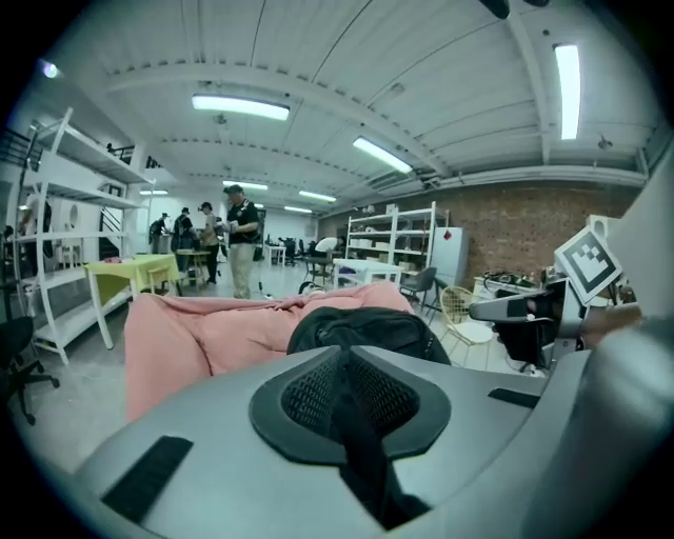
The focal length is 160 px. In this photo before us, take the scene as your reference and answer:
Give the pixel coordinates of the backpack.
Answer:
[369,326]

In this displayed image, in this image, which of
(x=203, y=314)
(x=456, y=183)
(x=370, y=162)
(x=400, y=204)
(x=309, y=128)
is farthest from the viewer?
(x=400, y=204)

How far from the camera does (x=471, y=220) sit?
8.768 ft

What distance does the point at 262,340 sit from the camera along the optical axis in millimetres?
277

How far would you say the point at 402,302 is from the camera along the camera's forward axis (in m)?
0.449

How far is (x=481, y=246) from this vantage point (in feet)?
8.308

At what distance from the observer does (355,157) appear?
308.1cm

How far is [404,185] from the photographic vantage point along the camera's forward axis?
3563 mm

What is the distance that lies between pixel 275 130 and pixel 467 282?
184.93 inches

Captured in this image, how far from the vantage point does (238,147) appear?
2.587 metres

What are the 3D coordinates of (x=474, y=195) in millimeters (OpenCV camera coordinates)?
(2740, -1524, 2556)

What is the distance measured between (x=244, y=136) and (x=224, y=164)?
1588mm

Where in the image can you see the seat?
(200, 338)

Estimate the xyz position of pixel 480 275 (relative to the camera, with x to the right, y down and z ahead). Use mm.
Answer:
(2739, 126, 2558)

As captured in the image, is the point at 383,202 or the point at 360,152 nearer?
the point at 360,152

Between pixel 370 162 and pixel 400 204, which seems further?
pixel 400 204

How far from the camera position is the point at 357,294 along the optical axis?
456 millimetres

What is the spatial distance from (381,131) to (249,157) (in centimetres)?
309.0

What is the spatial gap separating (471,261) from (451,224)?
913 mm
